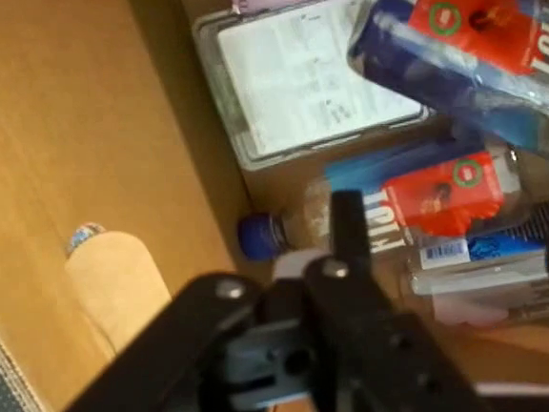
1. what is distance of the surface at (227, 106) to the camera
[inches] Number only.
15.5
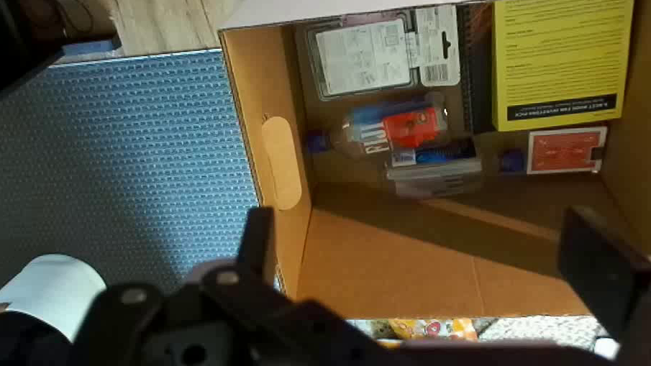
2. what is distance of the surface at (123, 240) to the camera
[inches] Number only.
78.4
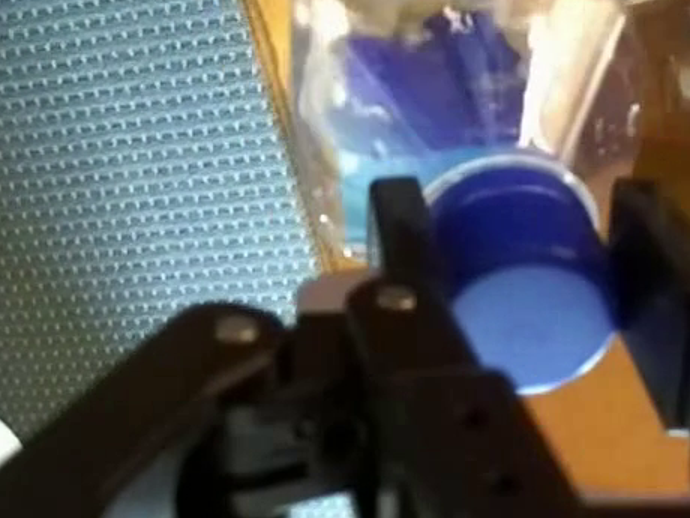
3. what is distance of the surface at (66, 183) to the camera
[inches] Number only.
67.3
